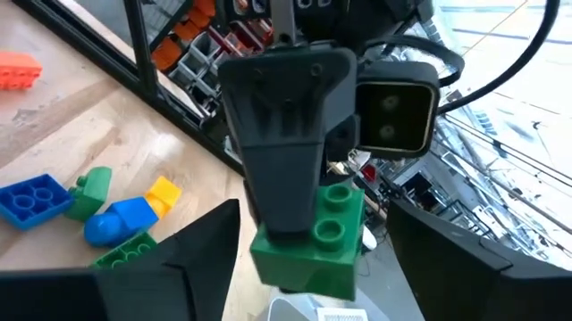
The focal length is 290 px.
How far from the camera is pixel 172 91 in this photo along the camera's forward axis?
0.608 m

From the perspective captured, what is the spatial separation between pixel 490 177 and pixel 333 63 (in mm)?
5521

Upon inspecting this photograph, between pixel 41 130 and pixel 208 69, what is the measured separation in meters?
1.795

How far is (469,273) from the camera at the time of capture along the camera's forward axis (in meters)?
0.065

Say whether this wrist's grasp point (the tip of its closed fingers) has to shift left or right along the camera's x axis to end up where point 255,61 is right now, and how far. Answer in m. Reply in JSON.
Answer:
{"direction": "left", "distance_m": 0.023}

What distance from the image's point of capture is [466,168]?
476.1cm

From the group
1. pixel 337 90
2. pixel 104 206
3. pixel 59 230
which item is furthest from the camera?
pixel 104 206

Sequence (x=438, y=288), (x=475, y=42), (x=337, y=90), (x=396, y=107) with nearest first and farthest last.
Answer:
(x=438, y=288), (x=337, y=90), (x=396, y=107), (x=475, y=42)

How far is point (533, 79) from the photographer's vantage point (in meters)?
3.546

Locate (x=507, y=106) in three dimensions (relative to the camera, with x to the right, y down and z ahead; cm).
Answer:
(310.8, -79.0, 406.7)

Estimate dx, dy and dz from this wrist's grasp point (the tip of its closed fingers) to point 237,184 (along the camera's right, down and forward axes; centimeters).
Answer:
(-10.8, 2.4, 44.9)

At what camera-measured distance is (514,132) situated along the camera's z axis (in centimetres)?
419.8

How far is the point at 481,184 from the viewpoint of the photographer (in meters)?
4.687

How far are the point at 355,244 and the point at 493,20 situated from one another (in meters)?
4.508

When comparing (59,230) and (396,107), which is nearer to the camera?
(396,107)

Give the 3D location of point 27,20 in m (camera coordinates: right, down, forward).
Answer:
(-0.368, -0.201, 0.407)

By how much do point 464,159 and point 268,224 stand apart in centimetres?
545.1

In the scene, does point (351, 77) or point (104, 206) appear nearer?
point (351, 77)

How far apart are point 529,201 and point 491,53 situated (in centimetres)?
229.3

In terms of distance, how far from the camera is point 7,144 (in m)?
0.258

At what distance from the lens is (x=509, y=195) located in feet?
14.660

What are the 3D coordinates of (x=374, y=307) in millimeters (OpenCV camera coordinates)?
(130, 217, 430)

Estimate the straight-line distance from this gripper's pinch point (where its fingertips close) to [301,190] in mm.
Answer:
29

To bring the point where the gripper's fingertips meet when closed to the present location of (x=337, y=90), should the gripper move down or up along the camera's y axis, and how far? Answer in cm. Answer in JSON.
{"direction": "up", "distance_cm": 4.6}

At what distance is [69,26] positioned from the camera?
44.8cm

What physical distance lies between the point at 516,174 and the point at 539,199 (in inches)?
17.71

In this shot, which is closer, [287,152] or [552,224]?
[287,152]
